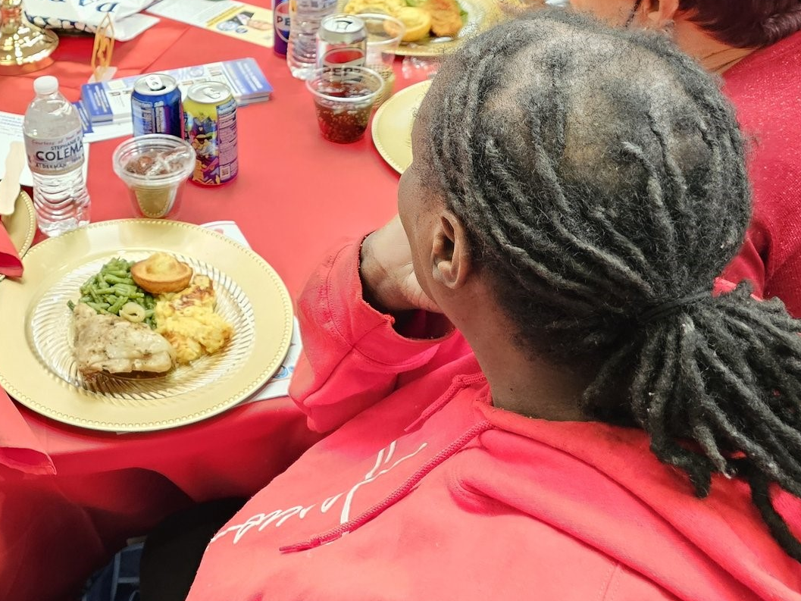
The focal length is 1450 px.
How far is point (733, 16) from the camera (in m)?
1.698
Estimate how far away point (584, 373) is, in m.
1.303
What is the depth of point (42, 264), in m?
1.804
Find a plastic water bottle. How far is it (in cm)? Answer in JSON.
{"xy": [56, 160], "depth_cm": 183.8}
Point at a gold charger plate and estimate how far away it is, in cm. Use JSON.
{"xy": [136, 401], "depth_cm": 163.4}
